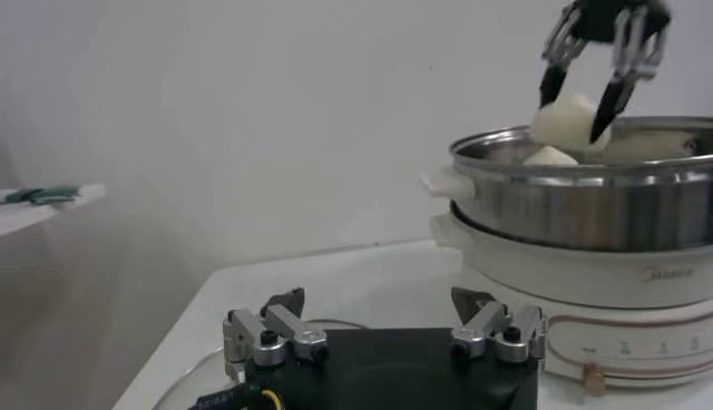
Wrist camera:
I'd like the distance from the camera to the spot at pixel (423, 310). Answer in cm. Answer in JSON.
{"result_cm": 51.6}
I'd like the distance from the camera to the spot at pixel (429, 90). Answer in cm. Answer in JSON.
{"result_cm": 66.3}
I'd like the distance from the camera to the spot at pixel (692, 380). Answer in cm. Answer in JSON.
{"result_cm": 33.0}
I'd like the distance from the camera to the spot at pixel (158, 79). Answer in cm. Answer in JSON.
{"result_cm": 63.2}
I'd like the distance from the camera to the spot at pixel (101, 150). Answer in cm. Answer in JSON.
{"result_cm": 66.2}
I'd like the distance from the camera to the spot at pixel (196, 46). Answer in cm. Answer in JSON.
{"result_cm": 61.9}
